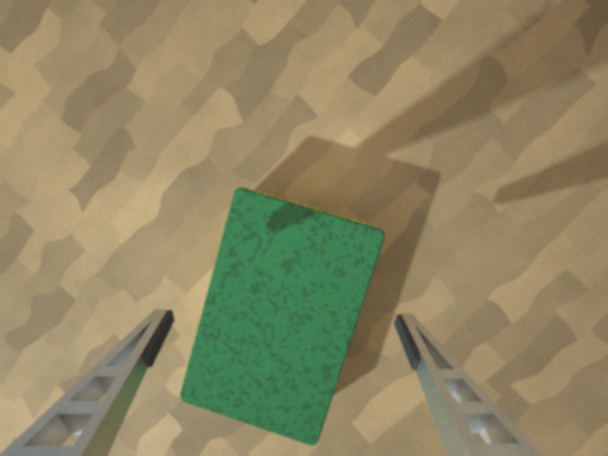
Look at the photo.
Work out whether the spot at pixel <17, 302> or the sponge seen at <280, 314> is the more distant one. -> the spot at pixel <17, 302>
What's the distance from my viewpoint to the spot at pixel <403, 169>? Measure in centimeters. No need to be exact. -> roughly 15 centimeters
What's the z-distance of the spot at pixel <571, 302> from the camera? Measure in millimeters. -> roughly 152 millimeters
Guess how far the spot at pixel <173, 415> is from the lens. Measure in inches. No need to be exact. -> roughly 7 inches
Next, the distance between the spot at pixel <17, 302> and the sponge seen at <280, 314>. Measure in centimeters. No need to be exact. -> roughly 18 centimeters
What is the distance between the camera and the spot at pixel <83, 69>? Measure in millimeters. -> roughly 163 millimeters
